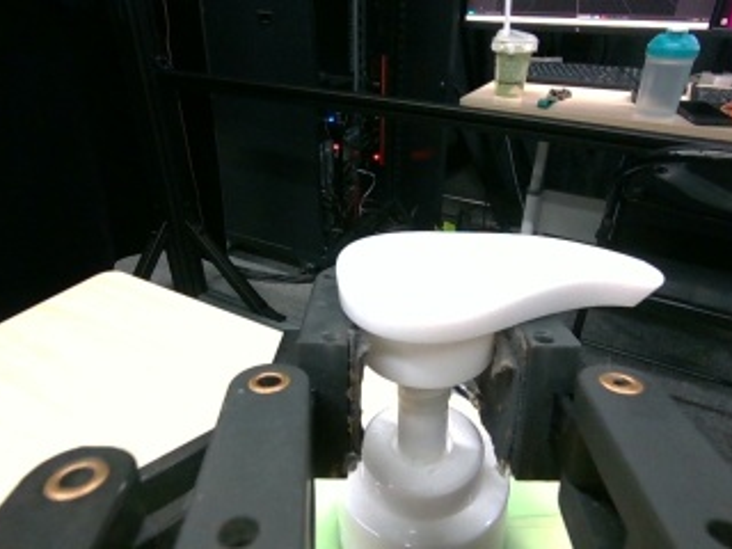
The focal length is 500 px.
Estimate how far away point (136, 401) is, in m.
0.477
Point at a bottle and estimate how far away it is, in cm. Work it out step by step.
Pixel: (673, 46)
Endpoints: (645, 66), (686, 81)
Size in the image = √((686 − 645)² + (81 − 66)²) = 44 px
True size ≈ 8.0 cm
Distance = focal length × true size / size in the image = 500 × 8.0 / 44 = 90.9 cm
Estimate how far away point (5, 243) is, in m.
1.263
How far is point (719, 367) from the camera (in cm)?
144.3
